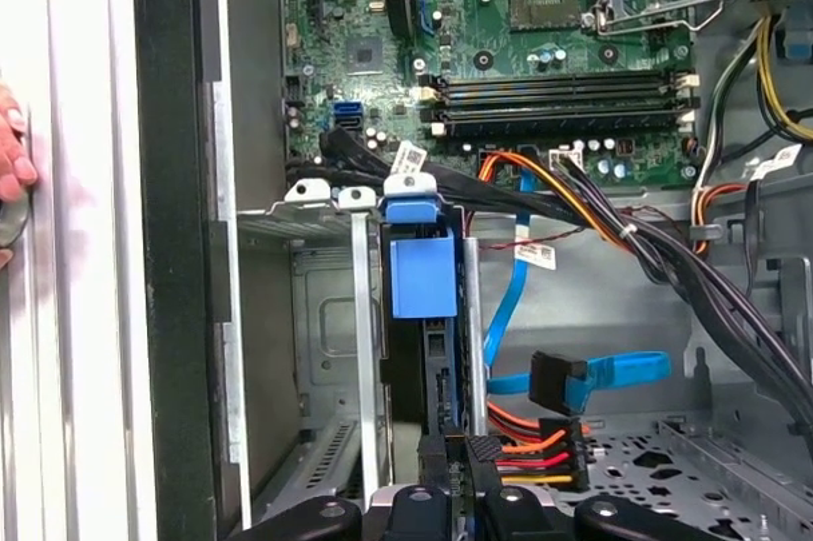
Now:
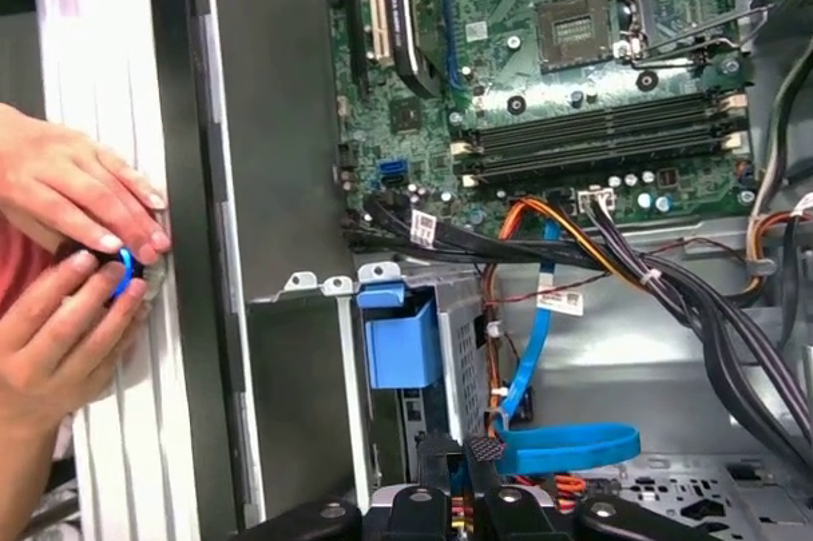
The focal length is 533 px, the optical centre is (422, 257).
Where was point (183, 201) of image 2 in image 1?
[166, 74]
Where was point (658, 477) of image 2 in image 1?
[598, 437]
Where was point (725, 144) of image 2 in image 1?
[681, 118]
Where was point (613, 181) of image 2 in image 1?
[577, 144]
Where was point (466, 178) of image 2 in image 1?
[435, 126]
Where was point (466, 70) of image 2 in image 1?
[437, 15]
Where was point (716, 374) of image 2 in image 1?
[707, 318]
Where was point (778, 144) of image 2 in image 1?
[717, 127]
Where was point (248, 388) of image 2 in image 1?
[234, 315]
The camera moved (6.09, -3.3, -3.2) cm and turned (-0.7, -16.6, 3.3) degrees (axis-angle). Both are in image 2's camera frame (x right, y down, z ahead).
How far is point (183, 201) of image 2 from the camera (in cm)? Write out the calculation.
Match in image 1: (166, 74)
Lens distortion: small
With the camera's turn undone = (166, 74) rotated by (0.7, 16.6, -3.3) degrees = (327, 93)
Parallax in x = 327 - 183 = 144 px
Pixels from centre = 327 - 422 = -95 px
Depth = (focal length * move right - pixels from centre * move ahead) / parallax = (533 * 6.09 - (-95) * (-3.2)) / 144 = (3245.97 - 304) / 144 = 2941.97 / 144 = 20.4 cm
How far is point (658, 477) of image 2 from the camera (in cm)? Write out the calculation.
Match in image 1: (598, 437)
Lens distortion: small
With the camera's turn undone = (598, 437) rotated by (0.7, 16.6, -3.3) degrees = (804, 441)
Parallax in x = 804 - 658 = 146 px
Pixels from centre = 804 - 422 = 382 px
Depth = (focal length * move right - pixels from centre * move ahead) / parallax = (533 * 6.09 - 382 * (-3.2)) / 146 = (3245.97 - (-1222.4)) / 146 = 4468.37 / 146 = 30.6 cm
